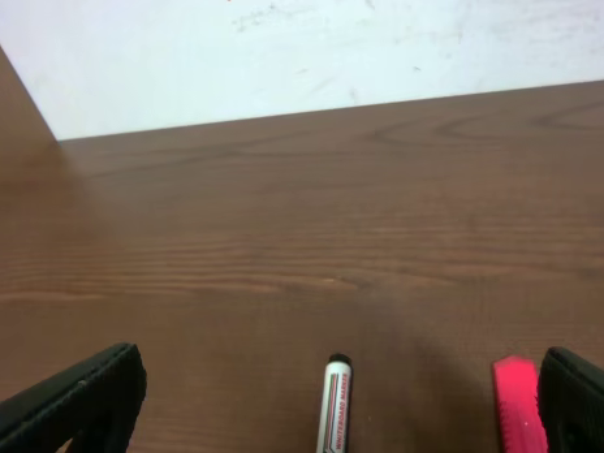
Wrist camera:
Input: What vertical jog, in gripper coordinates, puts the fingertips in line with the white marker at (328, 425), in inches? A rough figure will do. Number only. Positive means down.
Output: 5
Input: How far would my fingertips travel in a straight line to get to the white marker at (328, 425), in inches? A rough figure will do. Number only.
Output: 6
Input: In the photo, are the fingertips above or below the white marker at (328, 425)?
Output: above
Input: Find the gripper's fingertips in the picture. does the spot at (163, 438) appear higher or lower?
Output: lower
